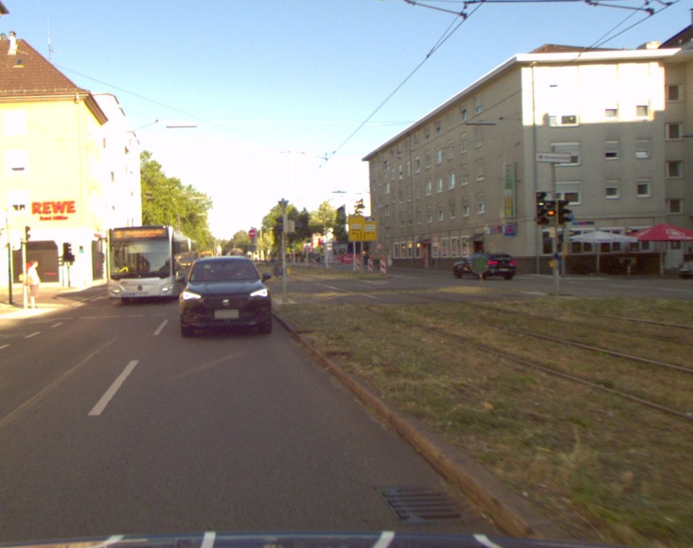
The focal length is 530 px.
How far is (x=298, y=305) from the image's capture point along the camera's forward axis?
49.8ft

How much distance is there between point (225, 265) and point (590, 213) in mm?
35519

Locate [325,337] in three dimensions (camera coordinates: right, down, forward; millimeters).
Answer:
(-469, 1126, 9498)

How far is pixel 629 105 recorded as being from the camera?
139 ft

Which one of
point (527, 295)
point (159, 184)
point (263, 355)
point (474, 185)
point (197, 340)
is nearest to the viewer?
point (263, 355)

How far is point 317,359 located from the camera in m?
8.16

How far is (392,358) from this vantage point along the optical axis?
24.9 ft

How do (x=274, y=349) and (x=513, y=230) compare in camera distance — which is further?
(x=513, y=230)

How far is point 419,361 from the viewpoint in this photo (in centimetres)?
780

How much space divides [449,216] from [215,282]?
42777 mm

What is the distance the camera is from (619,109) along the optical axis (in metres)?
42.4

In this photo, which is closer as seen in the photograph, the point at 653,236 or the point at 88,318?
the point at 88,318

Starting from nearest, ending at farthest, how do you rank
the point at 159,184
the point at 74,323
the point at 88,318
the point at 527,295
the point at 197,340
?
the point at 197,340, the point at 74,323, the point at 88,318, the point at 527,295, the point at 159,184

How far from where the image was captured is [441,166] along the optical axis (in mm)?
53533

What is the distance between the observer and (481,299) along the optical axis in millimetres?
16851

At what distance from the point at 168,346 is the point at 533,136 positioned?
36331mm

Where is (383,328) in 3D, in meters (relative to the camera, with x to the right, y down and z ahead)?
(0.59, 1.11, 11.32)

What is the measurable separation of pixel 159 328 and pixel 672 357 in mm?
9751

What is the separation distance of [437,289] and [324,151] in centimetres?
709

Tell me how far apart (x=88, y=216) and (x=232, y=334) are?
2754 cm

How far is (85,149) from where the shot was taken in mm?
32904

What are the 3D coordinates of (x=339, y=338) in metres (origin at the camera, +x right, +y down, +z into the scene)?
(-0.22, 1.10, 9.15)

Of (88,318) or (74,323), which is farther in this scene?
(88,318)
